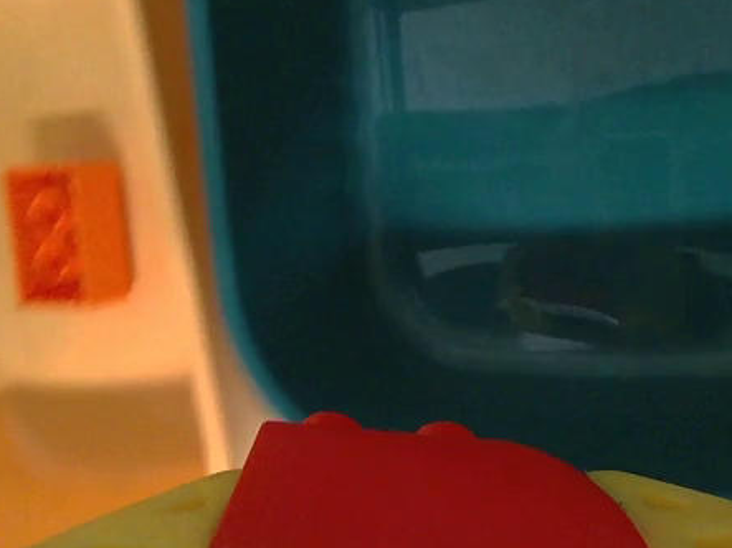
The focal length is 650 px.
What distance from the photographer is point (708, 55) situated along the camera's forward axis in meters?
0.158

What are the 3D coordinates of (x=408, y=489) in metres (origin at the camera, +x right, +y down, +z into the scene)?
(0.005, 0.023, 0.070)

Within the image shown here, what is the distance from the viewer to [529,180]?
18.0 cm

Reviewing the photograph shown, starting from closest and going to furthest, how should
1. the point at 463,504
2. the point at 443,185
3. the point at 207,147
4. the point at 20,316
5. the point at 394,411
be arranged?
the point at 463,504 → the point at 207,147 → the point at 394,411 → the point at 443,185 → the point at 20,316

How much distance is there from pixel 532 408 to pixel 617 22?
0.348 ft

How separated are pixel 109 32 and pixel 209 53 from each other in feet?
0.352

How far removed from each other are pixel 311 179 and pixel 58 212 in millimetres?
97

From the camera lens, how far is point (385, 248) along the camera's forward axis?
0.644ft

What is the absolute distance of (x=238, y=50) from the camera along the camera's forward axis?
0.485ft

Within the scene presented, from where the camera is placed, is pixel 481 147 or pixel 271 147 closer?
pixel 271 147

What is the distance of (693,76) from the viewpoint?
0.160m

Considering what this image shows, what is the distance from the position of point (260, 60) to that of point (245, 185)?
0.103 ft

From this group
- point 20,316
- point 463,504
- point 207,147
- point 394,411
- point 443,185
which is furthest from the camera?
point 20,316

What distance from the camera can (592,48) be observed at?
169mm

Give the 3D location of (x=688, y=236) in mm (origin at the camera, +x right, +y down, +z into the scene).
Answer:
(87, -10, 166)

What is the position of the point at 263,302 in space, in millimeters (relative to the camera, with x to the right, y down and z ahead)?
(-24, 7, 153)

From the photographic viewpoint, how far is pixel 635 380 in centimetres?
17.5

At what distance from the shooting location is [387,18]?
0.188 metres

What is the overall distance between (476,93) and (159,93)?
86 millimetres

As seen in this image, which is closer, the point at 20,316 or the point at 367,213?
the point at 367,213

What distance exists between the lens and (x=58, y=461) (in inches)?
10.29

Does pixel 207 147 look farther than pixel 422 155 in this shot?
No

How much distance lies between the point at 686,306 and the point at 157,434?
0.186 meters
